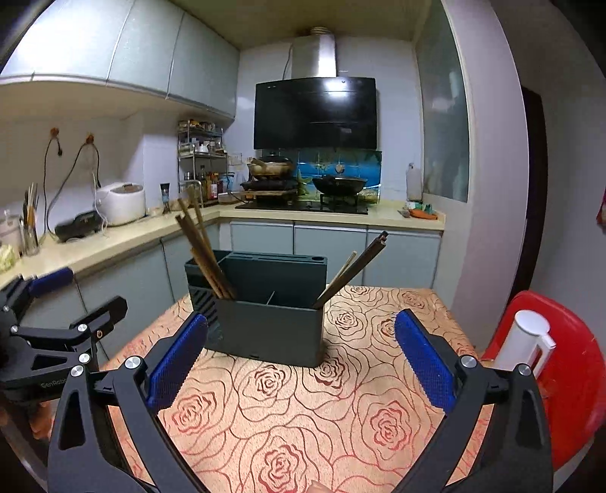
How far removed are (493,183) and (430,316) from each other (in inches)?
24.17

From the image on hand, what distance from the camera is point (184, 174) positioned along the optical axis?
137.3cm

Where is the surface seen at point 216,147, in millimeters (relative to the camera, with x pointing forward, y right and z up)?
(1520, -621, 744)

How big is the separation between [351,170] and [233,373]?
1.489m

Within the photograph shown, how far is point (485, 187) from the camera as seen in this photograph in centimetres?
64.6

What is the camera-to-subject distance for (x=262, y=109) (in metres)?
1.414

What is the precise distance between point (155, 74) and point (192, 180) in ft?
2.372

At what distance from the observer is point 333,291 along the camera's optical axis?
287 millimetres

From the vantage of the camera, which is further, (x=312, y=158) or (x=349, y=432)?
(x=312, y=158)

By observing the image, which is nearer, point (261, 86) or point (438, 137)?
point (438, 137)

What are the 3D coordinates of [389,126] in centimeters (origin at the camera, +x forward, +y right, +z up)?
(137.0, 60.7, 84.2)

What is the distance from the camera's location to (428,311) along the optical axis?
1.551ft

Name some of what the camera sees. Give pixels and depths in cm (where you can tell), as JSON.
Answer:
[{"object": "white jug", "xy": [525, 341]}, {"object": "dark utensil holder", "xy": [271, 326], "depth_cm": 32.0}, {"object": "red chair", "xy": [576, 379]}, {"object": "rose-patterned table", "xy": [341, 436], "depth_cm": 21.3}]

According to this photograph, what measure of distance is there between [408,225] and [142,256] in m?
1.160

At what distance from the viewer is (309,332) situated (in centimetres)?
31.3

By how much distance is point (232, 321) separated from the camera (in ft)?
1.087

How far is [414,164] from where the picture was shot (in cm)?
140.4
